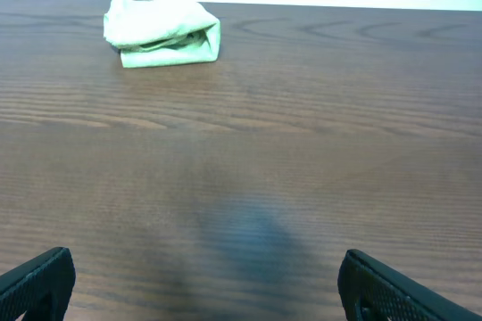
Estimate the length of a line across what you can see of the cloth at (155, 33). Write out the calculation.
True size ≈ 14.6 cm
Opposite edges: (103, 33), (220, 33)
Apparent size = 220 − 103 = 117 px
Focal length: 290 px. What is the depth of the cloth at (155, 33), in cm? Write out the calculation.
Distance from the camera = focal length × true size / apparent size = 290 × 14.6 / 117 = 36.2 cm
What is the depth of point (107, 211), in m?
0.24
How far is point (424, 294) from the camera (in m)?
0.06
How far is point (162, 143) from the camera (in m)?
0.30
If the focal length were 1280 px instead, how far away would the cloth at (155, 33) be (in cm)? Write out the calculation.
Distance from the camera = focal length × true size / apparent size = 1280 × 14.6 / 117 = 159.7 cm
